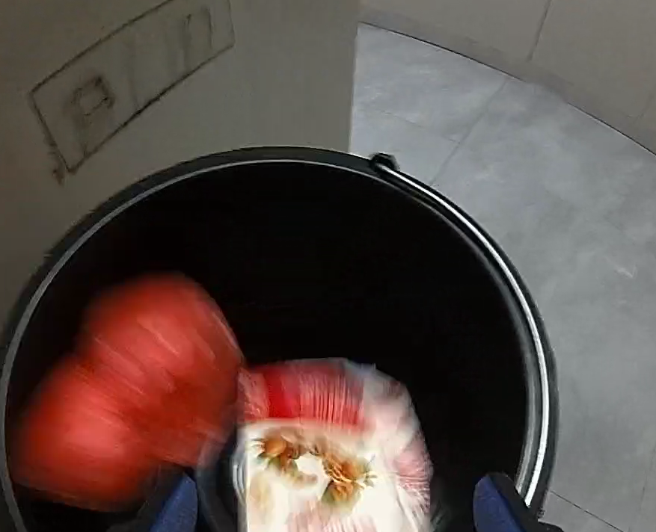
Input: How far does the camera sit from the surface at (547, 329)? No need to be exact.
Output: 93 centimeters or so.
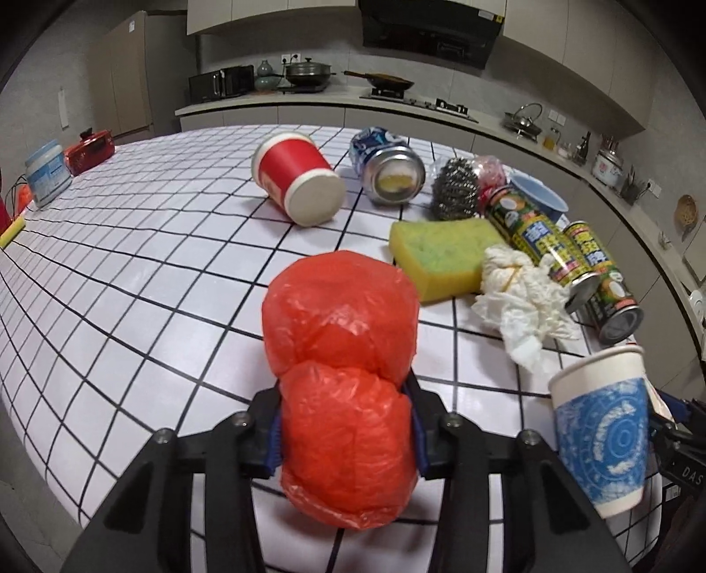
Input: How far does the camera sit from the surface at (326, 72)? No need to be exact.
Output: 136 centimeters or so.
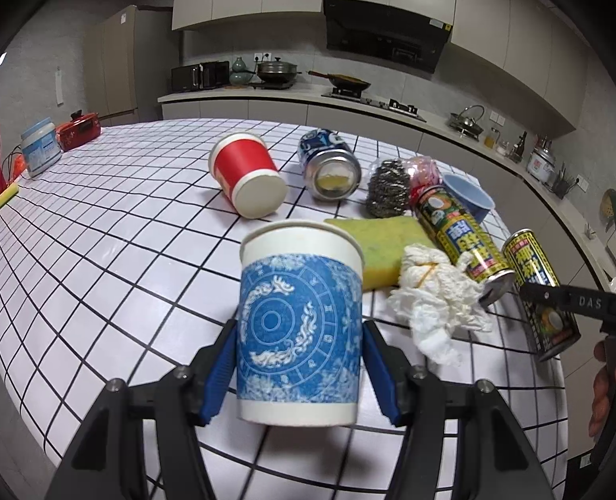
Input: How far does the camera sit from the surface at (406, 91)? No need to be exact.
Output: 158 centimeters or so.
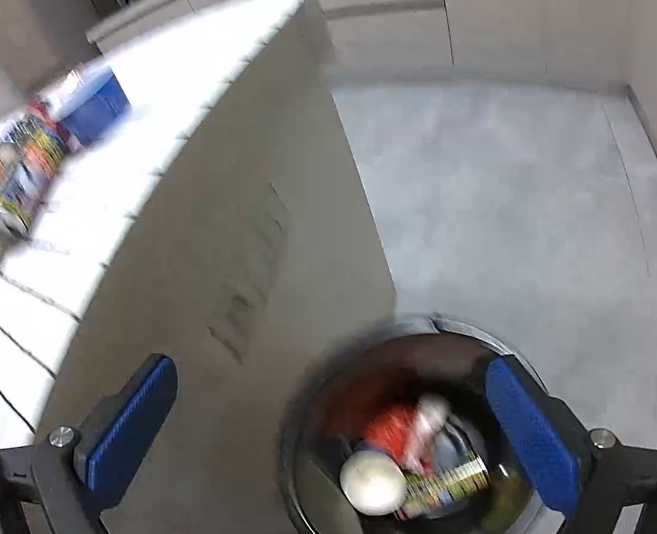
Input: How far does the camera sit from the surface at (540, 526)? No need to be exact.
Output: 64 centimeters or so.
